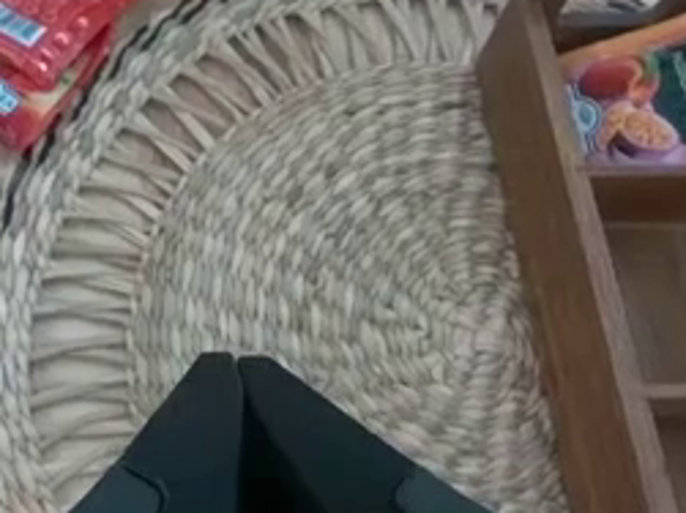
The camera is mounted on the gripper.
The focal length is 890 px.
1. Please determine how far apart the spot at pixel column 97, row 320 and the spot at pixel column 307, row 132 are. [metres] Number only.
0.119
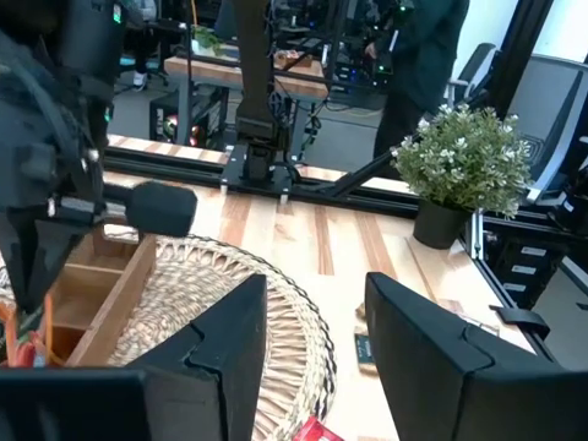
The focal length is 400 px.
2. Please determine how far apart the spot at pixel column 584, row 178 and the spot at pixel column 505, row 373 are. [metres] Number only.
0.826
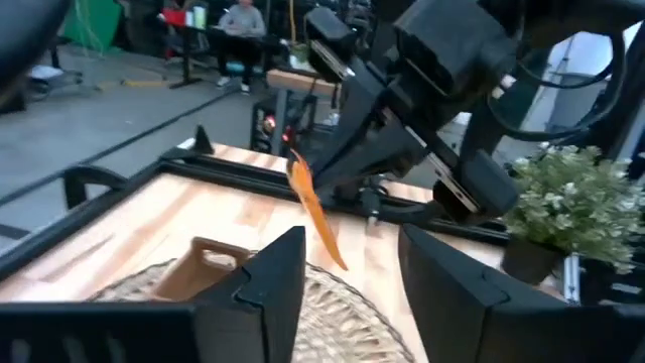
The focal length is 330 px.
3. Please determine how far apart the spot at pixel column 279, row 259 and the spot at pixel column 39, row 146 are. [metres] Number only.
2.878
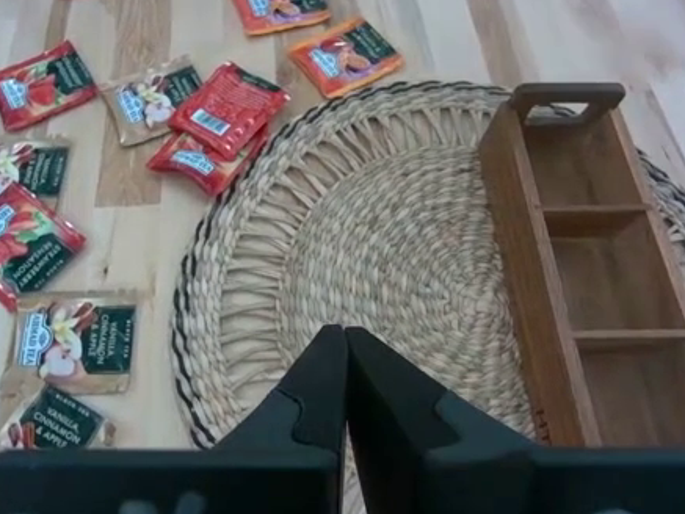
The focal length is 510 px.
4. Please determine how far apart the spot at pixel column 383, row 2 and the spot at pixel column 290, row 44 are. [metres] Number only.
0.099
